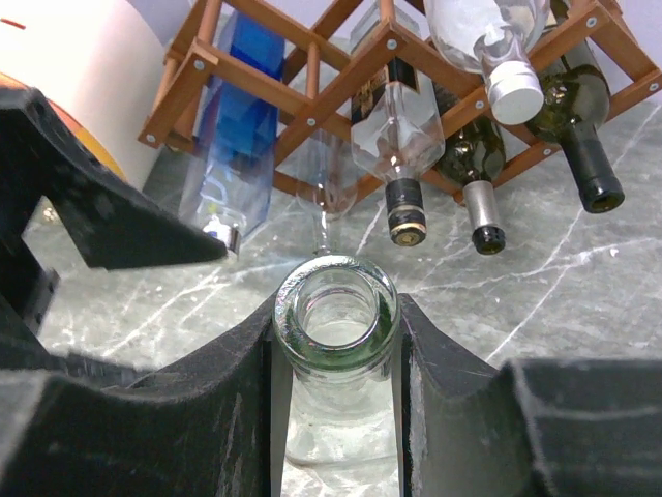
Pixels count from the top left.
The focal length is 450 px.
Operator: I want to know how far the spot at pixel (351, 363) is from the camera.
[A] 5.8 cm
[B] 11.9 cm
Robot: [B]
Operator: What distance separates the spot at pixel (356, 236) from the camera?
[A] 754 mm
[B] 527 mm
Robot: [B]
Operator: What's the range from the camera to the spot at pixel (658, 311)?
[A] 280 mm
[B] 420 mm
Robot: [B]
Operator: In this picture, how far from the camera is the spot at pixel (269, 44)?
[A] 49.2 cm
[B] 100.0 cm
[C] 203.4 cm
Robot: [A]
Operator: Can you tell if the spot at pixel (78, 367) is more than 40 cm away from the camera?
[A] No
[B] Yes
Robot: [A]
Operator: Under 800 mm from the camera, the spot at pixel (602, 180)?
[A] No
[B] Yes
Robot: [B]
